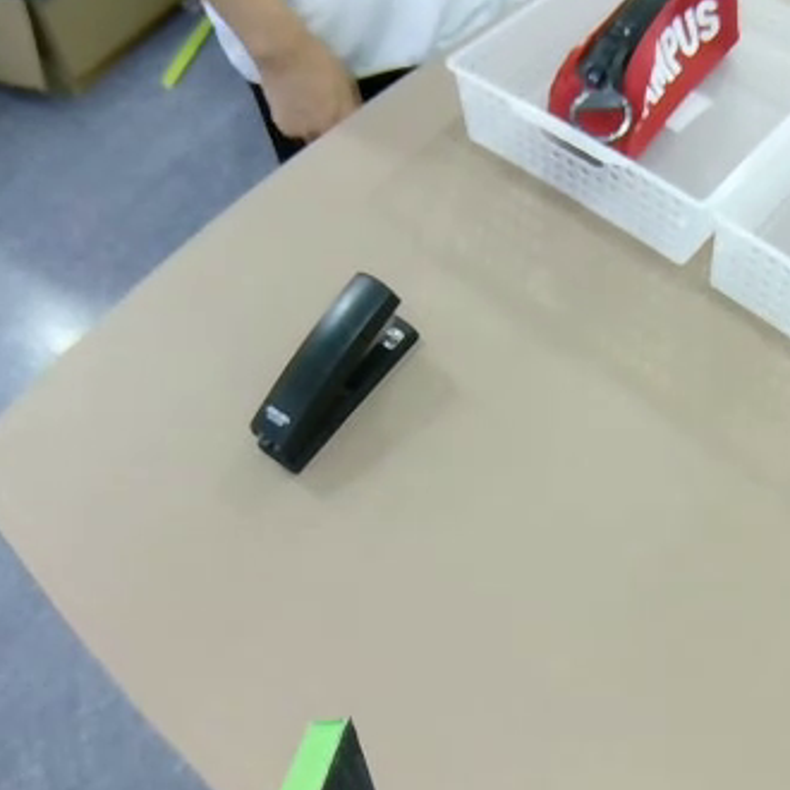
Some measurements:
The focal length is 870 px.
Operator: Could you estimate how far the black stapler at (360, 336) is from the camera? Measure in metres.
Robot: Looks like 0.488 metres.
